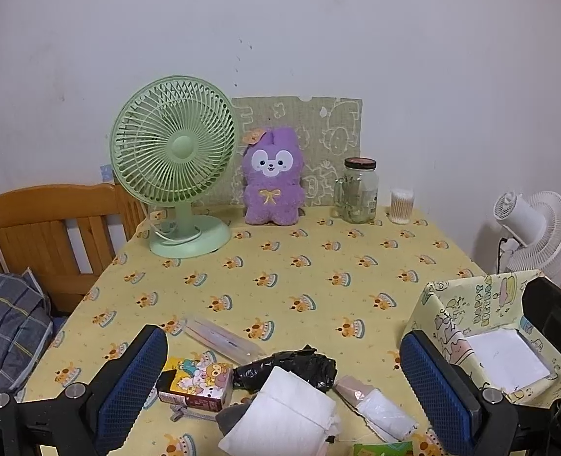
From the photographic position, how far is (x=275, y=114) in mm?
687

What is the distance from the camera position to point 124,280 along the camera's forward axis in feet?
1.550

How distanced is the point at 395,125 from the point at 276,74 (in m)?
0.321

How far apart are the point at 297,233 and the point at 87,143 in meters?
0.611

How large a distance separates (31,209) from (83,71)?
1.483ft

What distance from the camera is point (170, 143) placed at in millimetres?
423

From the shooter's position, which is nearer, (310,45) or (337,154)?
(310,45)

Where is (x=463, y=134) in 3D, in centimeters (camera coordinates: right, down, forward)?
(51.4, -27.1, 70.7)

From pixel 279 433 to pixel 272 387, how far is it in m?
0.040

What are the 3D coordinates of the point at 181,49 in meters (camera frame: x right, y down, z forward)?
(-0.237, -0.432, 0.606)

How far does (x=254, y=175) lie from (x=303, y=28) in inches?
15.03

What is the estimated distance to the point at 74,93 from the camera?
24.24 inches

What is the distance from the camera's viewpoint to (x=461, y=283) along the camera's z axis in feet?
0.911

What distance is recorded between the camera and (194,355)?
1.075ft

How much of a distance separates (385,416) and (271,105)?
0.659m

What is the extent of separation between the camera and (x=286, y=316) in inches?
15.50

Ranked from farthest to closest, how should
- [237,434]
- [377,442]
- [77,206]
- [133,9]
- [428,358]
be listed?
[77,206]
[133,9]
[377,442]
[237,434]
[428,358]

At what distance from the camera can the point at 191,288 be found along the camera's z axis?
18.00 inches

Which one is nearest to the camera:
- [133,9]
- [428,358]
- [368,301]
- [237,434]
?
[428,358]

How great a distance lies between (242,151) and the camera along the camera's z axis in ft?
2.347

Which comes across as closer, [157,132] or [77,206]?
[157,132]

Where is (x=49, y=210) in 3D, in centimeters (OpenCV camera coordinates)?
(-69.5, -6.4, 71.0)

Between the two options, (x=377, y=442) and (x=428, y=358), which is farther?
(x=377, y=442)
